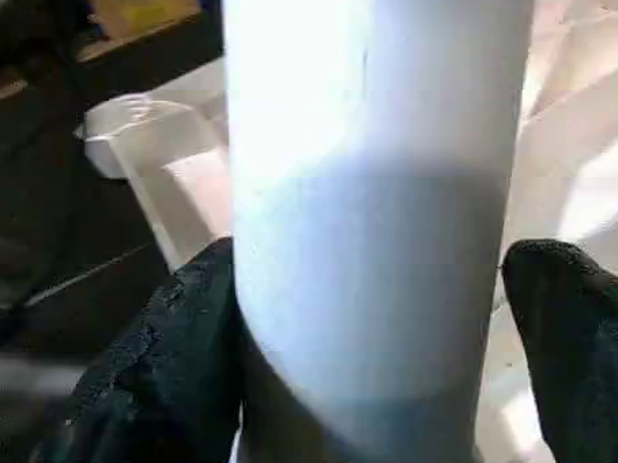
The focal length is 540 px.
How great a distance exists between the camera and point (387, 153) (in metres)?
0.067

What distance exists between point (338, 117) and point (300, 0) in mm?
15

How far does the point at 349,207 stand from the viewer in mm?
69

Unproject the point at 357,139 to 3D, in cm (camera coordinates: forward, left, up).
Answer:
(6.7, -0.6, 1.1)

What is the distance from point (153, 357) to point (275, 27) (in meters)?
0.044

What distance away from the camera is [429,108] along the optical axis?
66mm

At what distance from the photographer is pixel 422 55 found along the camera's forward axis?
64mm

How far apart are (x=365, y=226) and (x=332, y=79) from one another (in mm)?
19

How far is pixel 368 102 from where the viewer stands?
6.5 cm

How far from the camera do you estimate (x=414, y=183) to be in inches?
2.67

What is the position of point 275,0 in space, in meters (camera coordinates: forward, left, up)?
(0.066, 0.004, 0.028)

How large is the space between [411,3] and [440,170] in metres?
0.020

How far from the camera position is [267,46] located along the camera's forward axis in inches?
2.69

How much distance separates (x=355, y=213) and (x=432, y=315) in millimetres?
18

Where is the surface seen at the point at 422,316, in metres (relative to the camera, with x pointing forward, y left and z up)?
(0.073, -0.016, -0.012)

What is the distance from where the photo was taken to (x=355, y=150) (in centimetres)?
6.7

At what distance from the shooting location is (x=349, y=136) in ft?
0.219
